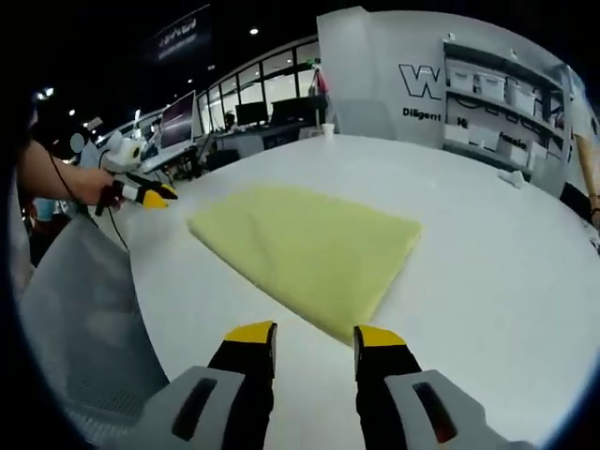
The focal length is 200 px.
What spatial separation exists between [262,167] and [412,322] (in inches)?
24.46

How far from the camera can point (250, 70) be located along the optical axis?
3.479m

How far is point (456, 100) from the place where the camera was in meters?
1.473

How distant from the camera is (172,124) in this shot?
664 millimetres

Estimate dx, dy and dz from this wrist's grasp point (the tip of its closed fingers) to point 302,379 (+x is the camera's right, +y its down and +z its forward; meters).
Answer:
(-0.018, 0.065, 0.006)

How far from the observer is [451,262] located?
0.217m

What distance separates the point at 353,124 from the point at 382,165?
80.6 centimetres

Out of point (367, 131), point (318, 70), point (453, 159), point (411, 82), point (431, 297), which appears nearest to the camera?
point (431, 297)

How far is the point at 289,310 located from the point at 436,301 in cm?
16.0

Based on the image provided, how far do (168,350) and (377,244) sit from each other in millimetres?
294

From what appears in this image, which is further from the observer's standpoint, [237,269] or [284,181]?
[284,181]

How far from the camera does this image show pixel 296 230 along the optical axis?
0.307 m

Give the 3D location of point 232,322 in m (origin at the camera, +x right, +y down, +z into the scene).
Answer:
(-0.082, 0.093, 0.183)

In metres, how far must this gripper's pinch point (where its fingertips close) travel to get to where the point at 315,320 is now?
0.060

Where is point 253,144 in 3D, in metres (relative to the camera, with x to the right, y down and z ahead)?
(-0.700, -1.108, 2.207)

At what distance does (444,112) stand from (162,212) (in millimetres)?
2782

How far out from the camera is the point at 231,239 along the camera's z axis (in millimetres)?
304

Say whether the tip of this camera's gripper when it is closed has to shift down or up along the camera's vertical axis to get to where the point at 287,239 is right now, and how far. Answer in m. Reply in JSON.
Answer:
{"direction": "up", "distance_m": 0.048}

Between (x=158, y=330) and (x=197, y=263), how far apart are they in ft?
0.395

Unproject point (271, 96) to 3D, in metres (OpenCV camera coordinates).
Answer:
(-0.880, -3.131, 3.636)

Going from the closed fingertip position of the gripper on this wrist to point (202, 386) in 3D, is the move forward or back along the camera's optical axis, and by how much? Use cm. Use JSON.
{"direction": "back", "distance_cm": 8.0}

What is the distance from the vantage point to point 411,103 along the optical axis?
1881mm

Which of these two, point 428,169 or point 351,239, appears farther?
point 428,169

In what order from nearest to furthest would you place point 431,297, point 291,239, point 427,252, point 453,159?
point 431,297, point 427,252, point 291,239, point 453,159

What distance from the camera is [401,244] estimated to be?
0.252 meters

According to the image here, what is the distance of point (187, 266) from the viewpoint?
259mm

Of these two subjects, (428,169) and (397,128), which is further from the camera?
(397,128)
